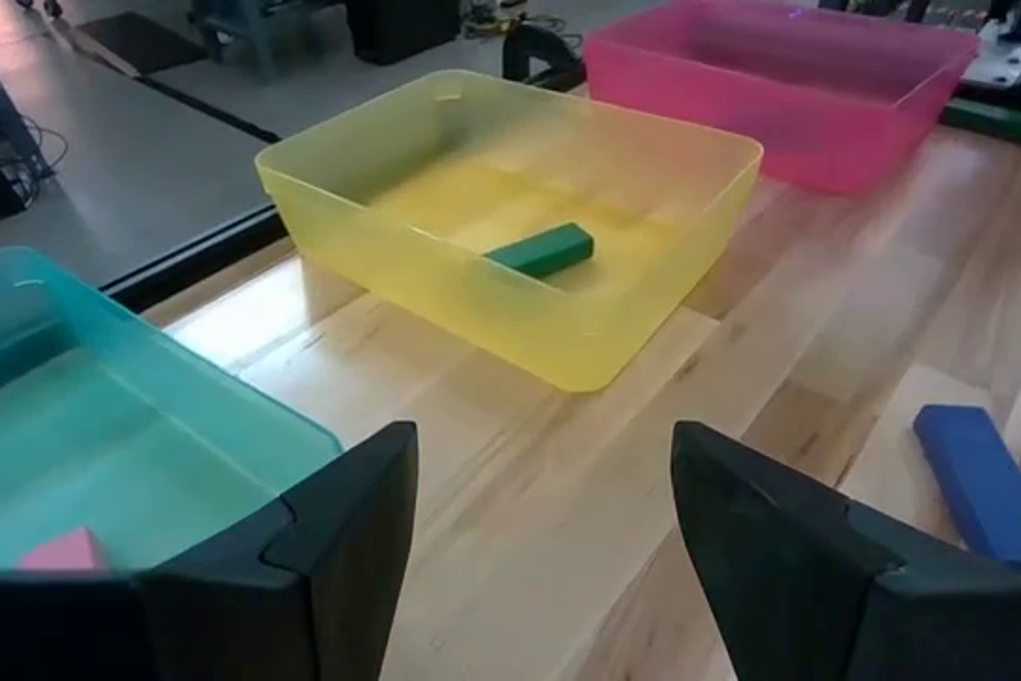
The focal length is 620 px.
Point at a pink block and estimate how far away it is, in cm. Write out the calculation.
Position in the image: (72, 551)
Edges: (33, 549), (99, 549)
Span in the image = 99 - 33 = 66 px
Actual span ~ 2.7 cm
Depth = focal length * actual span / span in the image = 620 * 2.7 / 66 = 25.4 cm
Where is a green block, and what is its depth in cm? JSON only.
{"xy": [543, 254], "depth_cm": 36.6}
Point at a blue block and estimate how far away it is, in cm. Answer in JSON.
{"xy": [997, 513], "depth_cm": 22.7}
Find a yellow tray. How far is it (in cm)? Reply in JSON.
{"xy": [477, 159], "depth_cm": 48.6}
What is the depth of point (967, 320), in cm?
32.7
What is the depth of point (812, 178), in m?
0.434
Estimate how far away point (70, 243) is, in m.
2.277
